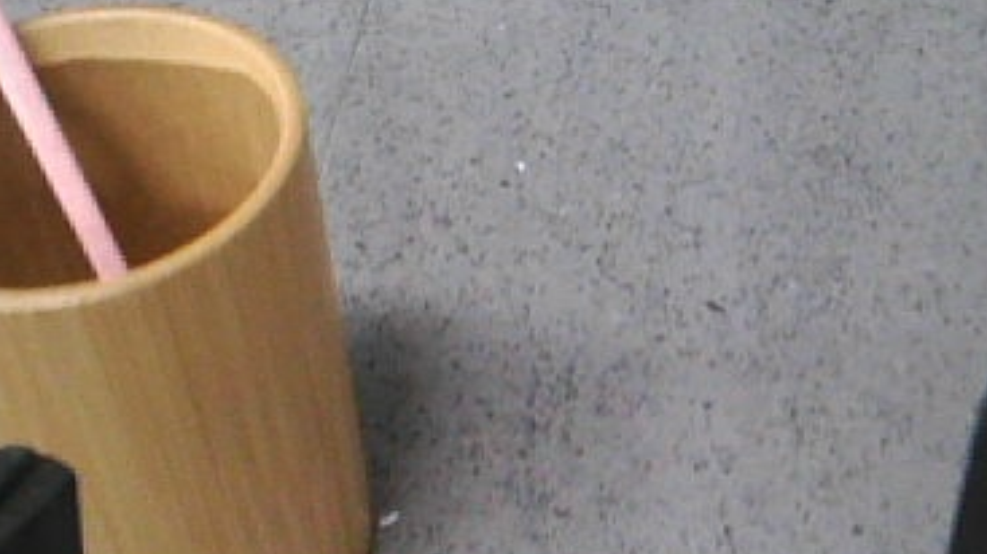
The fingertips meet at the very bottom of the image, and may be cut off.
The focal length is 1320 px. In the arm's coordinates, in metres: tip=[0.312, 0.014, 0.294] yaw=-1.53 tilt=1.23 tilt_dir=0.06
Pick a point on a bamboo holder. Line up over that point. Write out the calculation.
Bamboo holder: pixel (189, 388)
Going straight down, the gripper lands: below the picture
Gap right in the picture: about -0.059 m
Gap up in the picture: about 0.082 m
Picture right, in the arm's axes = (cos(yaw), sin(yaw)) = (cos(-1.53), sin(-1.53)) = (0.041, -0.999)
Picture up, in the arm's axes = (-sin(yaw), cos(yaw)) = (0.999, 0.041)
Move = gap right * picture right + gap up * picture up = -0.059 * (0.041, -0.999) + 0.082 * (0.999, 0.041) = (0.079, 0.062) m
Goal = tip + move = (0.312, 0.014) + (0.079, 0.062) = (0.391, 0.076) m
Length of the move = sqrt(0.079^2 + 0.062^2) = 0.100 m
Already lined up (within 0.02 m)? 0.100 >= 0.02, so no
